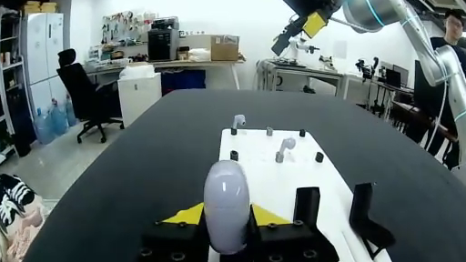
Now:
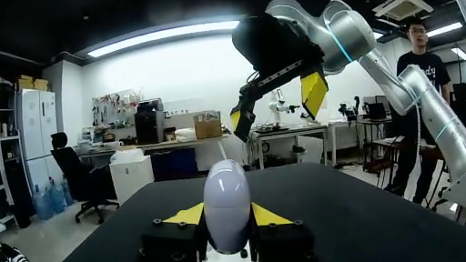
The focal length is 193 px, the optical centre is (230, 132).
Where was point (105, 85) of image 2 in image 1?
[118, 3]
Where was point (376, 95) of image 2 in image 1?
[394, 64]
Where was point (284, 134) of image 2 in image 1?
[300, 71]
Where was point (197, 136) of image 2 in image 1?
[211, 58]
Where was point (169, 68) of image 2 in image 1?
out of view
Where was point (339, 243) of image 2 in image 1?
[391, 169]
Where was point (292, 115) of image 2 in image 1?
[310, 56]
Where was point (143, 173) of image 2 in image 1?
[152, 90]
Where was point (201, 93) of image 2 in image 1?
[221, 16]
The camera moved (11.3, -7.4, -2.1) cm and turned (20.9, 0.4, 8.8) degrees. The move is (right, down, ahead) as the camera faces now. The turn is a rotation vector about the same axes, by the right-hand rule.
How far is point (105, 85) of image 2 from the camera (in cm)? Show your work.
Same point in image 1: (118, 3)
Lens distortion: too large to triangulate
Depth ≈ 302.8 cm
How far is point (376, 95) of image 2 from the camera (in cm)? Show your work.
Same point in image 1: (394, 64)
Lens distortion: too large to triangulate
Depth ≈ 314.2 cm
